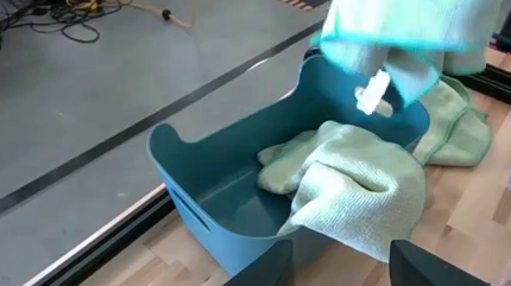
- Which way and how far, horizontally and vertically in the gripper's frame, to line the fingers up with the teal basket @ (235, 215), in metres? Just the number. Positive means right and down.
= [-0.097, 0.129]
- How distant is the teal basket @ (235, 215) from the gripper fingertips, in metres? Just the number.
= 0.358
